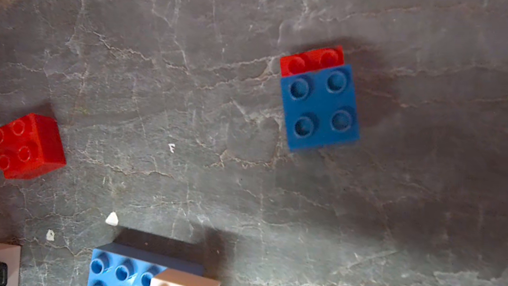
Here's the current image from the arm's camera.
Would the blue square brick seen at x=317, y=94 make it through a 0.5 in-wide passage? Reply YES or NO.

NO

